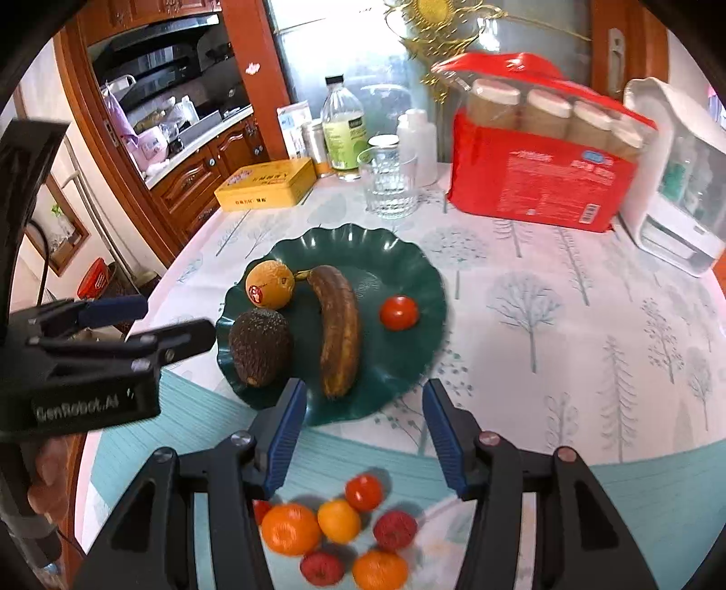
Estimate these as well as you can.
| sensor-to-brown banana distance | 10 in |
| depth to the tomato near (x=399, y=312) | 10 in |
| 3D dist the brown banana near (x=334, y=292) to the rough dark fruit near (x=261, y=339) | 3 in |
| more distant: the rough dark fruit near (x=261, y=339) or the red tomato-like fruit near (x=364, y=490) | The rough dark fruit |
